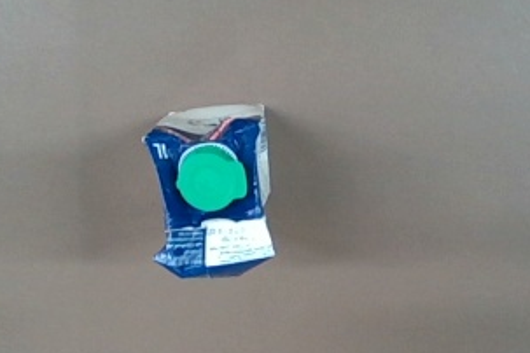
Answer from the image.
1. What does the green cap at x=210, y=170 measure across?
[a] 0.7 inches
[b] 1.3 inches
[b]
